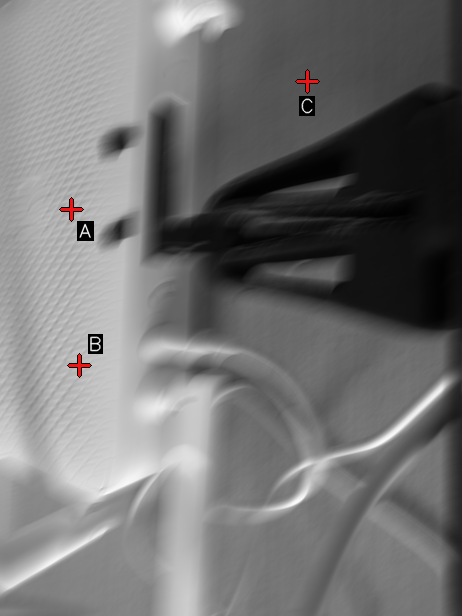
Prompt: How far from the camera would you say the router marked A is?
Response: Approximately 5.8 inches.

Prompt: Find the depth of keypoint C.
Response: Approximately 5.4 inches.

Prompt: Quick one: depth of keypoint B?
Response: Approximately 5.7 inches.

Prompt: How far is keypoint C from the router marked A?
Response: Approximately 3.7 inches.

